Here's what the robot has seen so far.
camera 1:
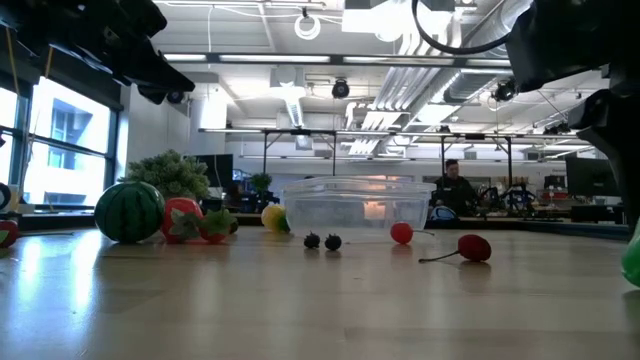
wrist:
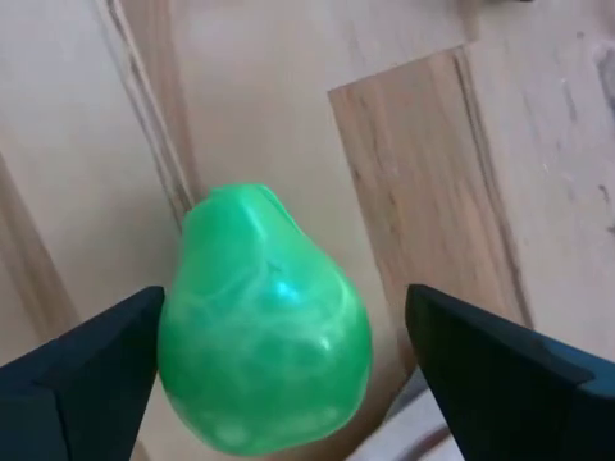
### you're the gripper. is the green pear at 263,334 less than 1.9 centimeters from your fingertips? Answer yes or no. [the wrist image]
No.

